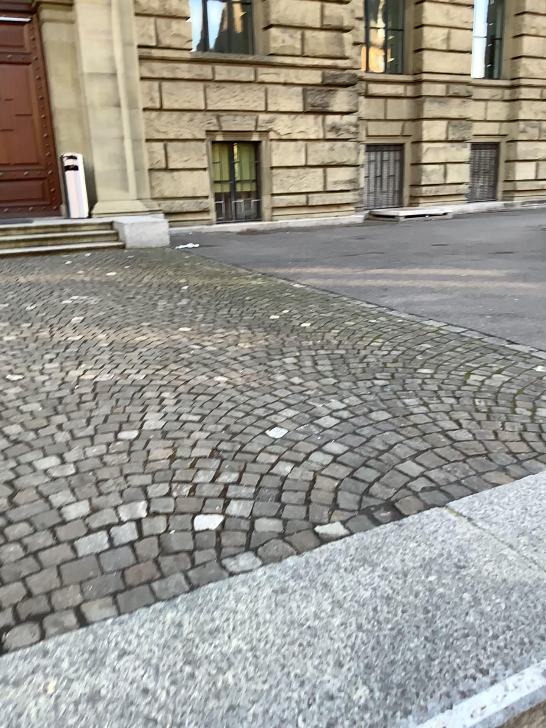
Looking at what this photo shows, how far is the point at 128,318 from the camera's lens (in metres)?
4.56

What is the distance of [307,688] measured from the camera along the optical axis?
131 centimetres

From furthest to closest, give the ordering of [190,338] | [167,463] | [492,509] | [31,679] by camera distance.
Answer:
[190,338] > [167,463] > [492,509] > [31,679]

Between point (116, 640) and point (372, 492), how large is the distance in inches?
39.6

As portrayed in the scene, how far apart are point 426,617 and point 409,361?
211 cm

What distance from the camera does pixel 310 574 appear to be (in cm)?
169

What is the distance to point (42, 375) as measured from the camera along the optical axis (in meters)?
3.37

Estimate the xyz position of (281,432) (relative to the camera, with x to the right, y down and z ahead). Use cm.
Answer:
(4, 33, 261)

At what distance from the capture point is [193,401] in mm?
2965

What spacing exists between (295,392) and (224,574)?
4.74 feet

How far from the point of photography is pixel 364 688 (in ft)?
4.29

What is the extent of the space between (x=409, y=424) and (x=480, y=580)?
3.51ft

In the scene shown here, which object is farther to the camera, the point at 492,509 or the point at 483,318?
the point at 483,318

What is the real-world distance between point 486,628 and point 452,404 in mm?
1492

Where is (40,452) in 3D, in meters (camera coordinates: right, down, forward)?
(-0.95, 0.39, 2.47)

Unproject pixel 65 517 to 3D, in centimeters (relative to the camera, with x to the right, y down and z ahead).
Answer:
(-69, 54, 201)

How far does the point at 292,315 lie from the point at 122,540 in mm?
2896

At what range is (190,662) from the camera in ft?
4.58

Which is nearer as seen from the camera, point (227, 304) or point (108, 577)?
point (108, 577)

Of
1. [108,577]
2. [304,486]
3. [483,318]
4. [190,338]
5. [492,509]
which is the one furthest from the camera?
[483,318]

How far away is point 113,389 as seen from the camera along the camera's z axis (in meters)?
3.13

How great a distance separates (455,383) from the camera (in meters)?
3.10
